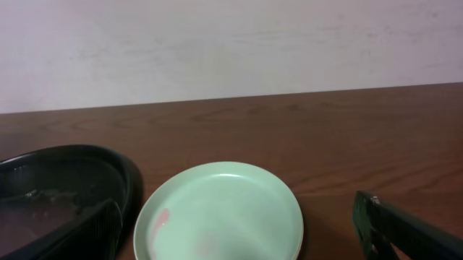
> depth from camera for the plate at (220, 212)
Use metres. Round it.
0.30 meters.
> Is the plate at (220, 212) left or right of the robot hand?
Left.
